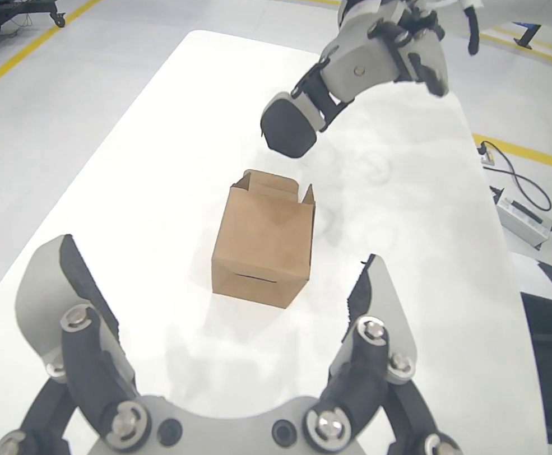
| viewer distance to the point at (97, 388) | 53mm |
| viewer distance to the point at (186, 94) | 455mm |
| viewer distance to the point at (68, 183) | 1023mm |
